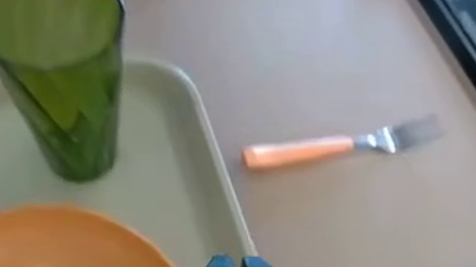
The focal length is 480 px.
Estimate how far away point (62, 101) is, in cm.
33.6
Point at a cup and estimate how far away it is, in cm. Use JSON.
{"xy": [52, 71], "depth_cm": 30.9}
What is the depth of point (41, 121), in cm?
35.6
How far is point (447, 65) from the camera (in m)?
0.56
